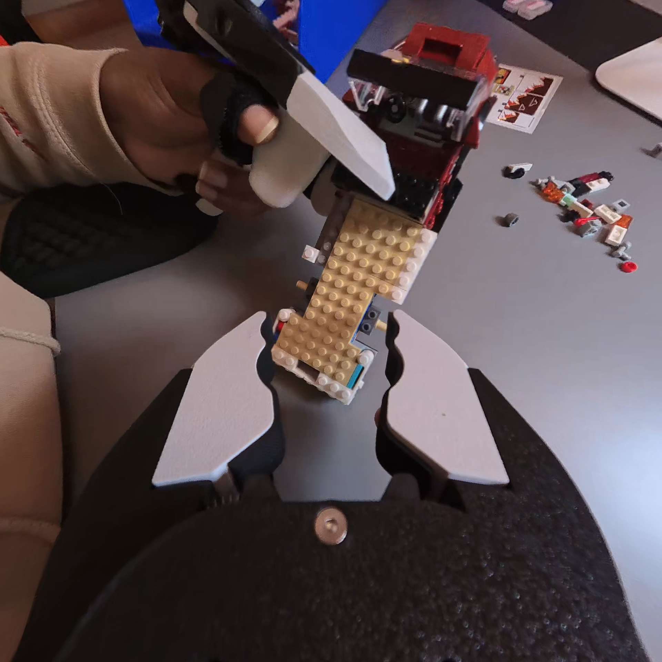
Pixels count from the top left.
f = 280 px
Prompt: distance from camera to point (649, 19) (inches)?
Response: Around 12.4 in

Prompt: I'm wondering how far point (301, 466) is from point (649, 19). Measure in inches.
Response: Around 23.4 in

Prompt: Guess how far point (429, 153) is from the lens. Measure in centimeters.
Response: Around 12.3 cm

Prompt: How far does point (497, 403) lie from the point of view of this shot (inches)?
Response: Around 3.1 in

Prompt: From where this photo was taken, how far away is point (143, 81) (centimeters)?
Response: Around 14.5 cm

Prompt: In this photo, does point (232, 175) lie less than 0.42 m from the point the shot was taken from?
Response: Yep

